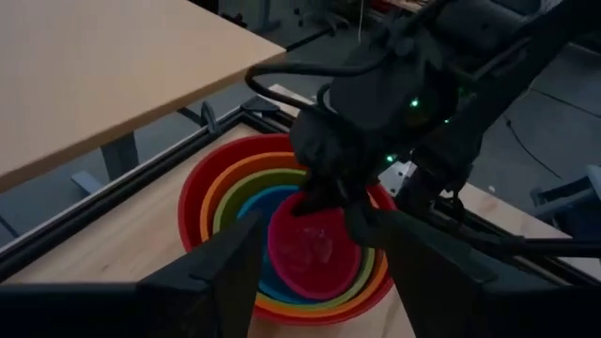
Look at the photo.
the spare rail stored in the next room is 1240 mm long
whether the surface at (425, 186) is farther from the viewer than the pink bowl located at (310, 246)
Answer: yes
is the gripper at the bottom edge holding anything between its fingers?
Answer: nothing that i can see
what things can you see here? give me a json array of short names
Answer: ["red bowl", "orange bowl", "green bowl", "blue bowl", "pink bowl", "black robot arm", "black gripper fingers", "wooden tabletops", "cables"]
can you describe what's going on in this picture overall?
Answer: a stack of colorful nested bowls sits on a light wooden surface, with a dark robot arm with small green lights reaching in over it. two black gripper fingers poke in from the bottom edge. there's another wooden tabletop on the left, and a grey floor with some cables in the background.
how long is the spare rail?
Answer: the spare rail is 1240 mm long.
